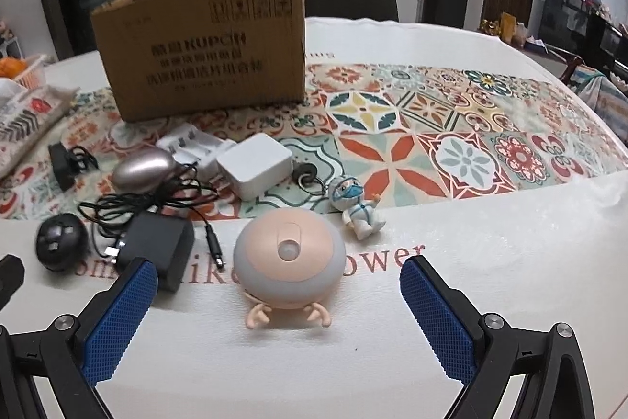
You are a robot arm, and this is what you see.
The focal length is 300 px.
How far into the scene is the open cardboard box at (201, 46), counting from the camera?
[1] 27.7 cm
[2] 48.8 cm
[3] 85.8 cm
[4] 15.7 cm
1
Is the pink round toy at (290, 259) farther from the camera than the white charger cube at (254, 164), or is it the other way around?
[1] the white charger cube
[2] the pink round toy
1
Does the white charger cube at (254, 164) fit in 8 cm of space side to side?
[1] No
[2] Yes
2
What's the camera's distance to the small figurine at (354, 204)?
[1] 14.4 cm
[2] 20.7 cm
2
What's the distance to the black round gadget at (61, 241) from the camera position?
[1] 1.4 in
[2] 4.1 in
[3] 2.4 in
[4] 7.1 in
4
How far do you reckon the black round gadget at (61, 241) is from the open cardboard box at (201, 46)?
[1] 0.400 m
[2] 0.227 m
2
